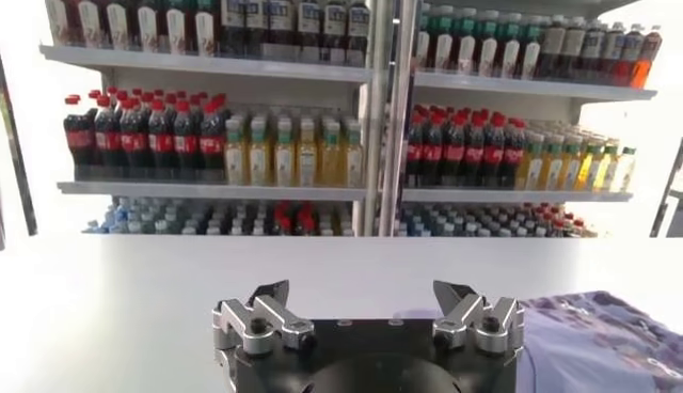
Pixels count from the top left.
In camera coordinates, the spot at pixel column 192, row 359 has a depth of 32 centimetres.
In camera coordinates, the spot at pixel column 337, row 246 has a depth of 55 centimetres.
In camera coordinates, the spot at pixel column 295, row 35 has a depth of 101 centimetres.
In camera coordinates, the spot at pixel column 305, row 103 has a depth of 135 centimetres.
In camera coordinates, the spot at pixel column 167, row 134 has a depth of 99 centimetres.
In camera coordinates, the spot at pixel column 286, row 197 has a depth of 107 centimetres.
